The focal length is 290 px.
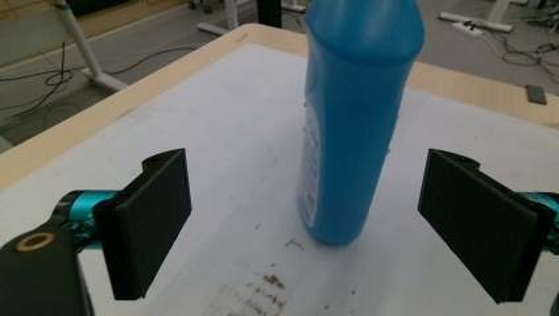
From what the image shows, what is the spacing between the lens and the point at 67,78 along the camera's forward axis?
4.896 feet

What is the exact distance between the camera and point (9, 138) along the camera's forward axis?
1170 mm

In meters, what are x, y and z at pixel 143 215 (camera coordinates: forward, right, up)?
(0.073, -0.035, -0.015)

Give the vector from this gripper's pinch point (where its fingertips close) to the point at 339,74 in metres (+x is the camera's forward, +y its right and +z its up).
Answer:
(0.015, 0.017, 0.045)

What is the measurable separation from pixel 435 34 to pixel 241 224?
224.4 cm

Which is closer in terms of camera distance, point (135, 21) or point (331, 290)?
point (331, 290)

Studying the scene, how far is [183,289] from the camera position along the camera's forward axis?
0.203 m

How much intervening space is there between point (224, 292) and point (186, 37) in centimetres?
191.2

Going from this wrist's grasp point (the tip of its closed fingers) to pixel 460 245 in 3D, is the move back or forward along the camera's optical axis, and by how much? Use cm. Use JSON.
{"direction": "back", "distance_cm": 3.0}

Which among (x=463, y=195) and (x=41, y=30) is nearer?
(x=463, y=195)

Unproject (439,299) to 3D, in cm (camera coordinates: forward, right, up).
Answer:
(19.5, 11.0, -9.8)

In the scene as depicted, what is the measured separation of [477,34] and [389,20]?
2.399 metres

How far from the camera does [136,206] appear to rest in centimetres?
7.0

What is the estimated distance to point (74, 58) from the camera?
1578 mm

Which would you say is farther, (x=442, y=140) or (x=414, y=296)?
(x=442, y=140)

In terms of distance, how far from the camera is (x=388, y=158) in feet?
0.955

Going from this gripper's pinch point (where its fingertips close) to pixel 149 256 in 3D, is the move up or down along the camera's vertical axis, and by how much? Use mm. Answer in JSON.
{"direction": "down", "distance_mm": 19}

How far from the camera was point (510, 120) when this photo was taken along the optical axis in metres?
0.328

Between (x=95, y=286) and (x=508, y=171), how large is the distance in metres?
0.370

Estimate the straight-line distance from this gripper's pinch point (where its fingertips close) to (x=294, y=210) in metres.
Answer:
0.141

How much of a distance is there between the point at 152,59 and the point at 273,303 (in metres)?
1.719

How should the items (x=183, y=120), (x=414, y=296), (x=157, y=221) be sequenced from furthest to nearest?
(x=183, y=120), (x=414, y=296), (x=157, y=221)

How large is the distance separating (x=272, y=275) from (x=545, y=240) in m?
0.174

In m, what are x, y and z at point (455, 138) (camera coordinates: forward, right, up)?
(0.310, 0.191, 0.021)

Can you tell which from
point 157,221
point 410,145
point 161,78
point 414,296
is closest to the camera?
point 157,221

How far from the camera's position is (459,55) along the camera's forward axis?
1748mm

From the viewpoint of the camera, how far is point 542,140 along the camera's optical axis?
0.998 feet
